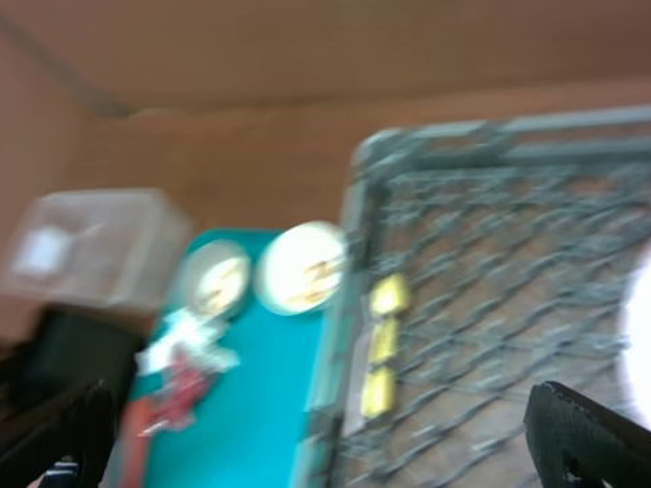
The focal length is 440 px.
sensor-to-point at x=145, y=39 distance: 28.6 inches
depth to the point at x=478, y=187: 21.4 inches
viewer distance to the point at x=547, y=435: 3.5 inches
camera depth of the point at x=545, y=76: 22.3 inches
the point at x=121, y=339 z-depth: 28.3 inches
the point at x=145, y=39 to the point at x=545, y=76 straight line: 24.4 inches
nearer of the point at x=529, y=247 and the point at x=148, y=353: The point at x=529, y=247
